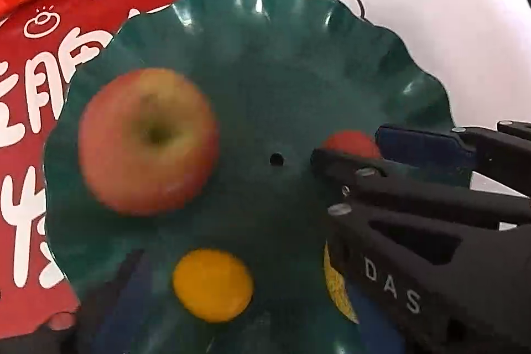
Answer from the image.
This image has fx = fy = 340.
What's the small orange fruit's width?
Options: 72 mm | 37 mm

37 mm

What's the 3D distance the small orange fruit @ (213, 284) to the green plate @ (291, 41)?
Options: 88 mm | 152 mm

152 mm

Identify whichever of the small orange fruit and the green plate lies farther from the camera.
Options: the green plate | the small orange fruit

the green plate

